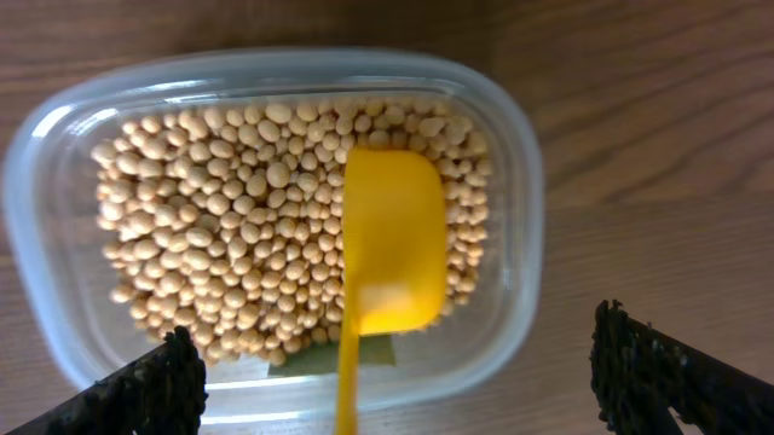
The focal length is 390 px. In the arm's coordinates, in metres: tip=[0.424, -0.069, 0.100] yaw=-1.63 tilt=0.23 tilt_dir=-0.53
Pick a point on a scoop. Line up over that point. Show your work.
Scoop: at (393, 218)
Where the gripper would land: (372, 305)
Offset right in the image ≈ 0.006 m
Offset up in the image ≈ 0.027 m
Image right, in the arm's axes = (cos(yaw), sin(yaw)) = (cos(-1.63), sin(-1.63)) = (-0.059, -0.998)
Image up, in the arm's axes = (-sin(yaw), cos(yaw)) = (0.998, -0.059)
Move = offset right × image right + offset up × image up = 0.006 × (-0.059, -0.998) + 0.027 × (0.998, -0.059) = (0.027, -0.008) m
Goal = tip + move = (0.424, -0.069) + (0.027, -0.008) = (0.451, -0.077) m
Distance to move = √(0.027² + (-0.008)²) = 0.028 m
Lined up before moving (within 0.02 m)? 0.028 ≥ 0.02, so no
